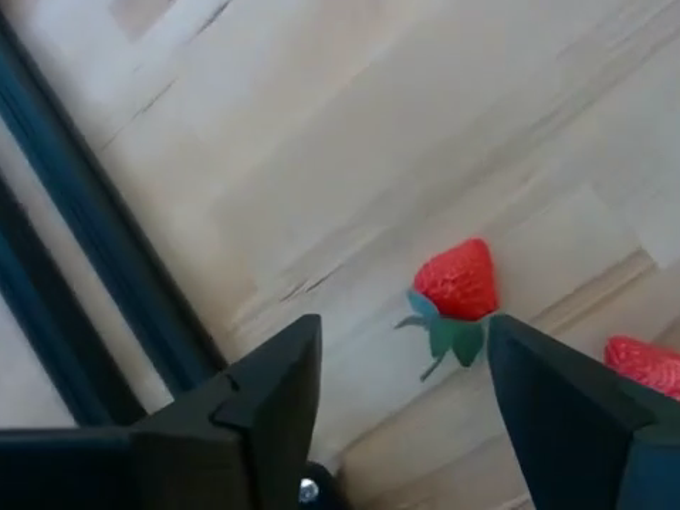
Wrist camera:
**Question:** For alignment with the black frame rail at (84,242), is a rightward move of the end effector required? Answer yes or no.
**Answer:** No.

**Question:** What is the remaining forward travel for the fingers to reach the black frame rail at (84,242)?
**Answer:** 10.7 cm in the pointing direction.

